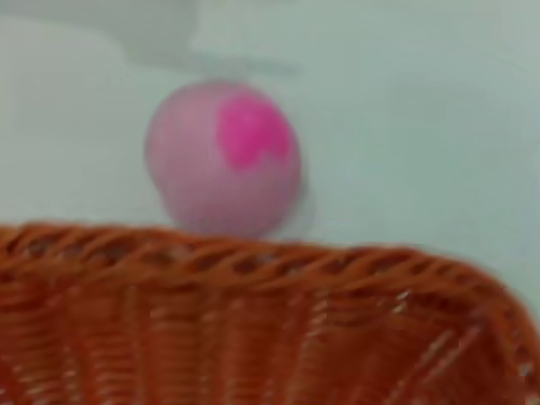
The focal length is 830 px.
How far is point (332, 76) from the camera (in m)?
0.463
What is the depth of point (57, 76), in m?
0.424
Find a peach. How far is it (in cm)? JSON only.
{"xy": [225, 154], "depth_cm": 34.2}
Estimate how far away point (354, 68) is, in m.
0.471
